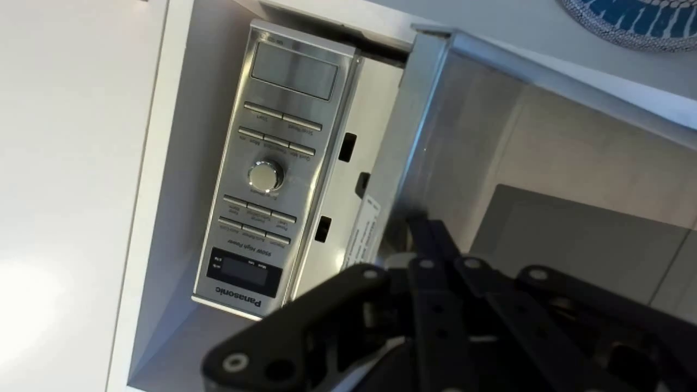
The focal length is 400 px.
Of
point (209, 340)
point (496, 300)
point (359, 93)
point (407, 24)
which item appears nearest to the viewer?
point (496, 300)

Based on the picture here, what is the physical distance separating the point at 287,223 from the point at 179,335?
24.0 centimetres

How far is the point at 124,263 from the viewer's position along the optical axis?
0.356 metres

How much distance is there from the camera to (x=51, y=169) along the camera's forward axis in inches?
13.62

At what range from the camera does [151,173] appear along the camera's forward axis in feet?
1.066

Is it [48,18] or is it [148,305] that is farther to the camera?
[148,305]

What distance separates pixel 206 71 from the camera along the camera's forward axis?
34.1cm

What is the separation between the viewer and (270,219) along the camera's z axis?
0.347m

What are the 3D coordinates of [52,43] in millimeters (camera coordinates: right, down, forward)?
(-237, -122, 317)

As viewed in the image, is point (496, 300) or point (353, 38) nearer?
point (496, 300)

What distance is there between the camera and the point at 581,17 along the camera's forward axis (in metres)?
0.609

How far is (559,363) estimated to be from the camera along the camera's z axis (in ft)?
0.252

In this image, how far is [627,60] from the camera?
2.048ft

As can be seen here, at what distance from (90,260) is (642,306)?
1.337ft

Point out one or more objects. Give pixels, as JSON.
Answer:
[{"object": "door", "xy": [474, 126]}]

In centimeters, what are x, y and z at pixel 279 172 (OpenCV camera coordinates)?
(-5.9, -2.1, 32.7)

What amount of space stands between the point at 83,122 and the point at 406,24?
0.273 metres

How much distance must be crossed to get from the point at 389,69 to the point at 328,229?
6.12 inches
